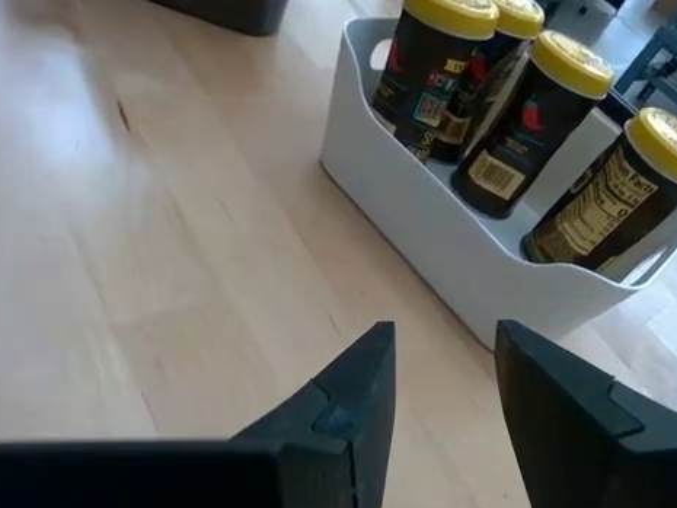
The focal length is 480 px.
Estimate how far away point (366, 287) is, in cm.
24.8
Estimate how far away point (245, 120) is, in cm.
29.5
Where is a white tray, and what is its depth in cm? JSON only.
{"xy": [459, 246], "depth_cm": 23.3}
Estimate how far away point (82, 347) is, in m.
0.18
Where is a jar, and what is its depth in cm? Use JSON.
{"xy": [660, 162], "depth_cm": 22.5}
